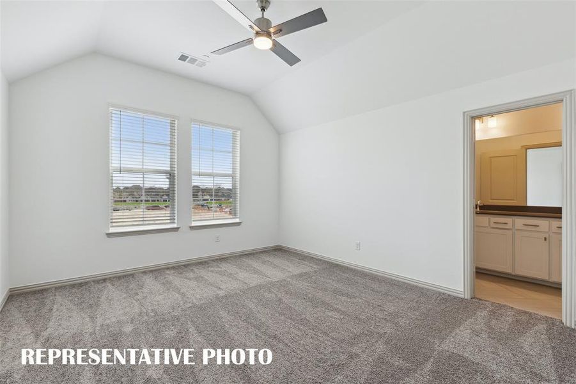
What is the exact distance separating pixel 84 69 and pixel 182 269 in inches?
122

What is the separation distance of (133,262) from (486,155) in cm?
578

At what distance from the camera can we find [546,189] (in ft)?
12.4

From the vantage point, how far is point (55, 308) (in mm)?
2799

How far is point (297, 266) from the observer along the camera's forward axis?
4430 millimetres

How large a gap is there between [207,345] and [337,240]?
9.61 ft

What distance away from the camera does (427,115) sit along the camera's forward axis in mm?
3469

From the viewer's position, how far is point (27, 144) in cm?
324

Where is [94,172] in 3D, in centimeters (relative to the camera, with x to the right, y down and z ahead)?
(-265, -27, 369)

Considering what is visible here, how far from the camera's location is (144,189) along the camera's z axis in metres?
4.19

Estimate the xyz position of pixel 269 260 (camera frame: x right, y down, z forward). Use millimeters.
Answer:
(-328, 1217, 4766)

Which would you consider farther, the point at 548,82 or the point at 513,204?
the point at 513,204

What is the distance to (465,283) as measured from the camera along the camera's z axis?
3.11 m

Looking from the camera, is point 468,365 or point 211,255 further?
point 211,255

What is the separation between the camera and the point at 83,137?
3607 millimetres

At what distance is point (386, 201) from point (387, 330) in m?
1.99

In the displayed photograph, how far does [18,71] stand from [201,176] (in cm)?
255

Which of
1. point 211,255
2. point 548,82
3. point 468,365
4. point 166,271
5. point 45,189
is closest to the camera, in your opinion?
point 468,365

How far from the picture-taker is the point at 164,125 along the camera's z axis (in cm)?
437

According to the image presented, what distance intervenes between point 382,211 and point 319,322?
6.78 feet

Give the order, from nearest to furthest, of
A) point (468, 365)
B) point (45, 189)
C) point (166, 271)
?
1. point (468, 365)
2. point (45, 189)
3. point (166, 271)

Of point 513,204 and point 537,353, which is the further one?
point 513,204

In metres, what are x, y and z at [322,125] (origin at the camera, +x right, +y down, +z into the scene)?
(0.63, -1.22, 4.92)
